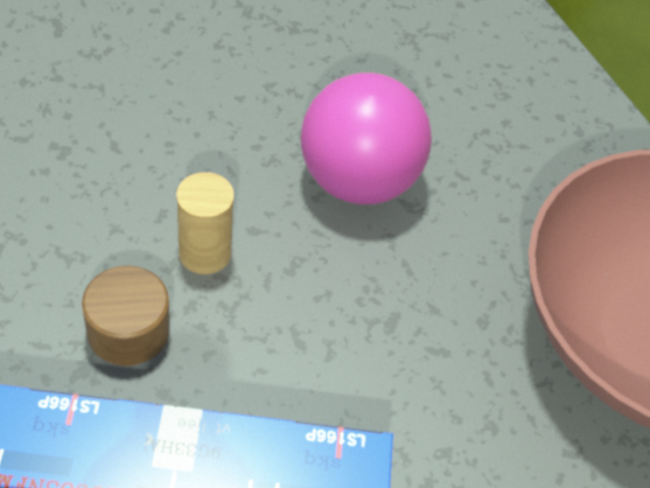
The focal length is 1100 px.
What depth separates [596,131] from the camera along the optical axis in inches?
24.68

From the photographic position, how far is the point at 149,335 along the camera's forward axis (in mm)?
497

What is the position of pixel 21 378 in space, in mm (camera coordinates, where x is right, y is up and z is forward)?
(-138, -61, 503)

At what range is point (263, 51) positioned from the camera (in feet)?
2.10

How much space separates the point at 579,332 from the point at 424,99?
0.17m

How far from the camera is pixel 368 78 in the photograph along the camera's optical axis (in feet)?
1.79

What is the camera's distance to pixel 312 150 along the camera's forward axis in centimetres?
54.5

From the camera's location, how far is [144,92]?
2.010ft

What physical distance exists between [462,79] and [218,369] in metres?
0.24

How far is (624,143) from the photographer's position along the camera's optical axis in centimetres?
62.3

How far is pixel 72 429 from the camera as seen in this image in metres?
0.45

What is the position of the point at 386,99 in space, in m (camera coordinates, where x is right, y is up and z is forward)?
(0.030, 0.070, 0.535)

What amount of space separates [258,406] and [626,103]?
0.958 feet
